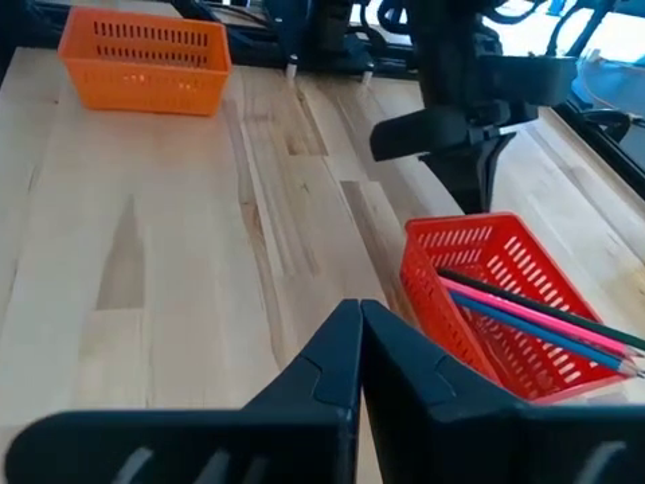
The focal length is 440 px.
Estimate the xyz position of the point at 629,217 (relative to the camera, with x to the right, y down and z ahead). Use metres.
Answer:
(0.365, -0.030, 0.514)

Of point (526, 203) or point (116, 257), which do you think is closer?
point (116, 257)

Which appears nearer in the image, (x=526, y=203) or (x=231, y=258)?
(x=231, y=258)

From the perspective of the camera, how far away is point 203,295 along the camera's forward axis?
31.5cm

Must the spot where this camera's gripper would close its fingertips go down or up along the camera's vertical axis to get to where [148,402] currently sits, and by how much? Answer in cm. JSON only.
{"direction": "down", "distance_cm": 7.7}

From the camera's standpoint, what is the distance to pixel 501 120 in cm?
32.7

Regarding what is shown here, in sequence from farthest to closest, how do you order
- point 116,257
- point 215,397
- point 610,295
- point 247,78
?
1. point 247,78
2. point 610,295
3. point 116,257
4. point 215,397

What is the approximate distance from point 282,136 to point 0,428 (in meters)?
0.343

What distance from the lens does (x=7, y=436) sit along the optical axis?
0.752ft

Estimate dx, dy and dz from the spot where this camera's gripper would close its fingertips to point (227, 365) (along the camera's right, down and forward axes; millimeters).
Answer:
(-72, 61, 174)

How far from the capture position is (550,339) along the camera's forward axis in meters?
0.303

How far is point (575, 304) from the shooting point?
31.7cm

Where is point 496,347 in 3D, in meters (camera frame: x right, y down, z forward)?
(0.135, 0.082, 0.338)

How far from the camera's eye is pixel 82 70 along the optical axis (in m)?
0.388

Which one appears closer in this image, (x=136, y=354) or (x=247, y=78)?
(x=136, y=354)

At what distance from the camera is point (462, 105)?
0.321 metres

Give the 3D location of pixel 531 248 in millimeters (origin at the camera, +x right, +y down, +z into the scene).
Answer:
(166, 5, 346)

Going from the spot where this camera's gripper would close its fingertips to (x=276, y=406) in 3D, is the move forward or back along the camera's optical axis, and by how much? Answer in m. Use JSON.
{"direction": "back", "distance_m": 0.051}

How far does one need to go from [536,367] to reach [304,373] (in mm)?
310

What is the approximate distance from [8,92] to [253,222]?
0.277m

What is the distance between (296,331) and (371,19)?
1.741 feet

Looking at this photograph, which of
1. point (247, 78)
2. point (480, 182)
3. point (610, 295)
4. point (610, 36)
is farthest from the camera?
point (610, 36)

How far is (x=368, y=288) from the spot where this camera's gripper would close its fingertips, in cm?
24.7

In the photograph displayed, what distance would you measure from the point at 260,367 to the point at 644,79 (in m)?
4.209

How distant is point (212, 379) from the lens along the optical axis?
0.902 ft

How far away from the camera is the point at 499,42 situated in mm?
334

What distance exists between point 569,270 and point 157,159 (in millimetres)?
406
